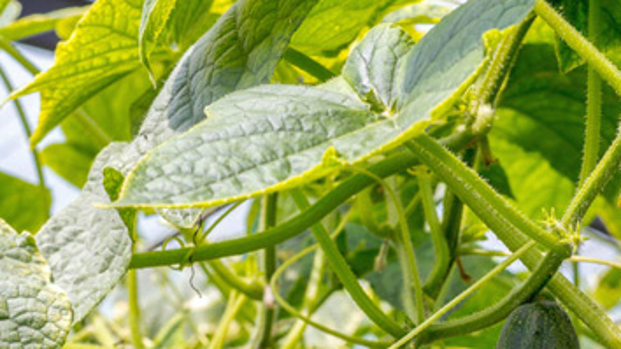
the plant stem at column 348, row 274 camera range:
24.7 inches
the point at column 381, row 60 camera range:
21.4 inches
the point at column 562, row 95 camera range:
30.1 inches
the point at column 264, row 114 camera range:
19.6 inches
the point at column 542, row 53 camera range:
29.1 inches
dist the plant stem at column 348, row 274 to the point at column 264, row 114:
5.4 inches
3D dist the point at column 381, row 60 to the point at column 542, row 53:
8.1 inches
